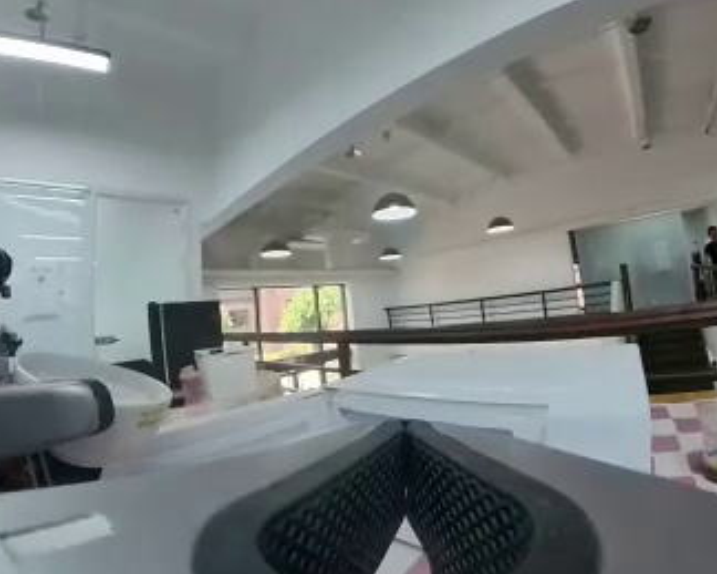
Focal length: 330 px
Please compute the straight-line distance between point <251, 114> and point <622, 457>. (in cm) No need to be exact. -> The distance is about 340 centimetres.
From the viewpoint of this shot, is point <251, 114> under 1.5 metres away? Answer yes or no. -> no
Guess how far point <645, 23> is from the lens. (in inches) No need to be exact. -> Point <645, 23> sits about 56 inches away.
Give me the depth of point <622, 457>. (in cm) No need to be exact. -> About 24 centimetres.
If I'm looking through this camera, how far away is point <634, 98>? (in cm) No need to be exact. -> I'd say 319 centimetres.
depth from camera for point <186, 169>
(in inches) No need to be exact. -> I'd say 139 inches.
